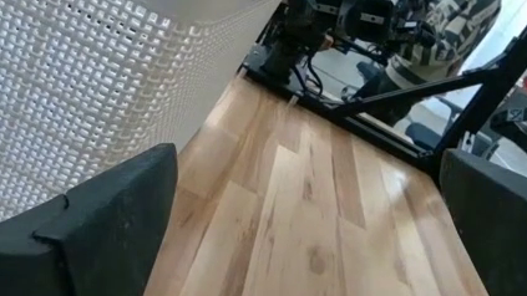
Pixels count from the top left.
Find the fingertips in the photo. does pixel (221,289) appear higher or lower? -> In the photo, pixel (221,289) appears lower than the fingertips.
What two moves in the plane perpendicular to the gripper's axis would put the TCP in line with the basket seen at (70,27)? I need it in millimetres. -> The gripper should go 90 millimetres left and 28 millimetres up.
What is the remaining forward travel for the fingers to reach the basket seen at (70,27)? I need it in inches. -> Approximately 2.2 inches.
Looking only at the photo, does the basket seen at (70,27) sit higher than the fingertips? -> Yes.
